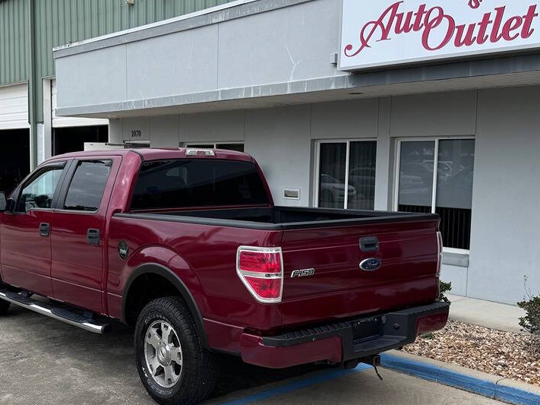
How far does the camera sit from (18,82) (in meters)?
20.7

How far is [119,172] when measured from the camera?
5.96m

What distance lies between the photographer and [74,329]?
7574 millimetres

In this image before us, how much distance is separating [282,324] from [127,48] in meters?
9.62

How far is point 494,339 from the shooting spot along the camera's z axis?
716cm

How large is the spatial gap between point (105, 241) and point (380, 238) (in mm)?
2261

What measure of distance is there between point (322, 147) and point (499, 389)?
6.07 meters

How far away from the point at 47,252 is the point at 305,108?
5703mm

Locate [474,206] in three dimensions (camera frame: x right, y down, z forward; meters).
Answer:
(2.56, 0.05, 9.17)

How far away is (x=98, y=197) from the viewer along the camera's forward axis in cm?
605

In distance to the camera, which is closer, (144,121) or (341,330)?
(341,330)

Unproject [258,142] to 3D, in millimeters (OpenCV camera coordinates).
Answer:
(-206, -1023, 12050)

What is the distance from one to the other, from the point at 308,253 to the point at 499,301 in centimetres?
527

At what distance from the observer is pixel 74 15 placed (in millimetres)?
18135

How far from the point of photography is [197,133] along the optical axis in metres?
13.3

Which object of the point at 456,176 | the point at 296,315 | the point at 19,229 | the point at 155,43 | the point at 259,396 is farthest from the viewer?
the point at 155,43

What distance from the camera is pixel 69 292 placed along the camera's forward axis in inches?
249

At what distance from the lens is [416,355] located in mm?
6506

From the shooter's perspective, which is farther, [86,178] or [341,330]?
[86,178]

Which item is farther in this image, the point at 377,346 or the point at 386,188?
the point at 386,188

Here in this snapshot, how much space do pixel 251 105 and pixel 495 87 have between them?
13.6 ft

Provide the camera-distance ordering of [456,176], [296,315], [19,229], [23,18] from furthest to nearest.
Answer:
1. [23,18]
2. [456,176]
3. [19,229]
4. [296,315]

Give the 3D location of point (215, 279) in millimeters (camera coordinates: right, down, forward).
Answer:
(-366, 511, 4643)
